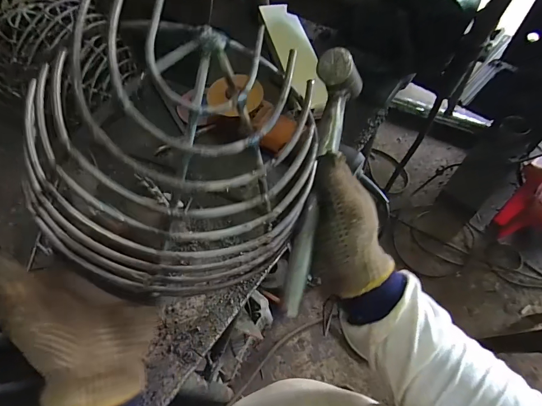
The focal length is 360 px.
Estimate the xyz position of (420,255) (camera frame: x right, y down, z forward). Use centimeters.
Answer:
(60.3, 21.2, 146.2)

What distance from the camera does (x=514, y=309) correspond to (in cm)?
133.9

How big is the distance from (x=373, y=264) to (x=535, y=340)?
37.64 inches

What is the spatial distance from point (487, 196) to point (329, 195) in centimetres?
142.4

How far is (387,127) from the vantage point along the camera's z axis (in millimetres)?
1697

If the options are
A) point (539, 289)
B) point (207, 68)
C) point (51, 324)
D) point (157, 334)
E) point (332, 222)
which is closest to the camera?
point (207, 68)

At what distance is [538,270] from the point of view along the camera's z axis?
1.423 meters

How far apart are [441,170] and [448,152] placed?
0.431ft

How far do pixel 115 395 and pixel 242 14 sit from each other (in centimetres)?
85.9

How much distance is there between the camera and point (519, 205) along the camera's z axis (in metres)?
1.370

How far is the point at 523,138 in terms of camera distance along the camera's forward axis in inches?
53.53

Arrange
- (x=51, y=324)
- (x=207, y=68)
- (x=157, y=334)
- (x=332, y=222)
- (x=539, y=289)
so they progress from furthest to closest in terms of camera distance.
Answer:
(x=539, y=289), (x=157, y=334), (x=332, y=222), (x=51, y=324), (x=207, y=68)

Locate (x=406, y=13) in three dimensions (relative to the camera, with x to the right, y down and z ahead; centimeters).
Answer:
(20.9, -29.4, 54.9)

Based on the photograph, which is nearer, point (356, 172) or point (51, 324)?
point (51, 324)

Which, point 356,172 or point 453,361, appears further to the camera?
point 356,172

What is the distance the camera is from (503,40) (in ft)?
3.979

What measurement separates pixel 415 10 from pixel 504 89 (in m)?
0.976

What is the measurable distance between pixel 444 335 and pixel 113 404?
0.942 feet

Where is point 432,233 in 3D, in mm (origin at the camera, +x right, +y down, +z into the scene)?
(662, 125, 1482)

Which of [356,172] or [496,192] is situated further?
[496,192]

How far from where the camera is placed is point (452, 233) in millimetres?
1476

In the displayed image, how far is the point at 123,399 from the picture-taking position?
0.283 m

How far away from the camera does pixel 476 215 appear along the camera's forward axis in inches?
58.49
